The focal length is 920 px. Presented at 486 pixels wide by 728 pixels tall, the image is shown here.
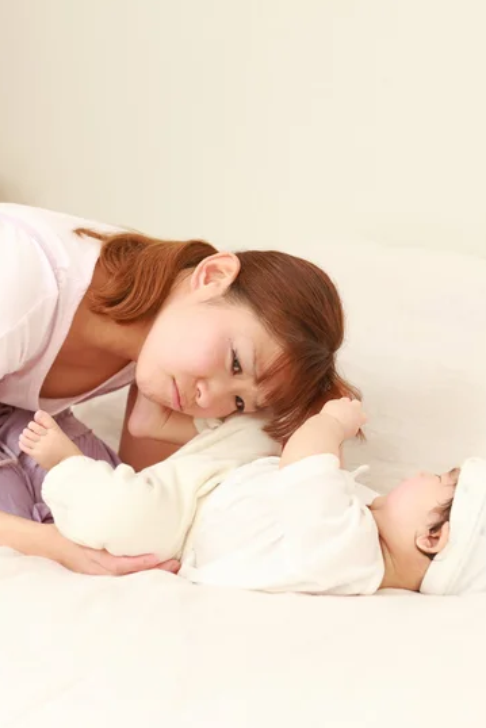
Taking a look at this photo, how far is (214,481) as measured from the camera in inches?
41.3

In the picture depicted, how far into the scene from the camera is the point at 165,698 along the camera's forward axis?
66 cm

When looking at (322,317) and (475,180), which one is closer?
(322,317)

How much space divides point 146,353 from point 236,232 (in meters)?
0.91

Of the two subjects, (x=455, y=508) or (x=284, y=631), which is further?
(x=455, y=508)

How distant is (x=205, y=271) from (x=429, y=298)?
440mm

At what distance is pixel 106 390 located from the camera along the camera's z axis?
1.39 metres

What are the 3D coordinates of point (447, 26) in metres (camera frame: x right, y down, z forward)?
(0.36, -0.59, 1.61)

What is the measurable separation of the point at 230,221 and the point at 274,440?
92cm

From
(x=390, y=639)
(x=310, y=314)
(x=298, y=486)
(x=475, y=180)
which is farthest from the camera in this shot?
(x=475, y=180)

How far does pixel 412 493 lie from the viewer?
101 centimetres

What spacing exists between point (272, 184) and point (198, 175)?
0.66 ft

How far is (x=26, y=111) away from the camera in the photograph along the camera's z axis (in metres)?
2.27

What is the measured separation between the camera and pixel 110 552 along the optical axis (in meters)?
0.97

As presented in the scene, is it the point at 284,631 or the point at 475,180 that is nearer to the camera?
the point at 284,631

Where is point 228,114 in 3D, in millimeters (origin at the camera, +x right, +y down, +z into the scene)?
(-31, -527, 1939)

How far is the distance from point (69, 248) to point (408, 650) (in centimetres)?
68

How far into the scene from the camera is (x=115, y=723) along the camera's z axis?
626 millimetres

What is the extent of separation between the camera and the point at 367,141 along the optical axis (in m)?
1.75

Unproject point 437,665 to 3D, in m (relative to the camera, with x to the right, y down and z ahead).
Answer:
(0.15, 0.24, 0.73)

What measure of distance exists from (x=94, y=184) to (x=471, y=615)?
1.63 meters

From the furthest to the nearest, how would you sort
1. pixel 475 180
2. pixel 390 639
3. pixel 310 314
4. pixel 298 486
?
pixel 475 180, pixel 310 314, pixel 298 486, pixel 390 639

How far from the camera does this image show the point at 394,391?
1337mm
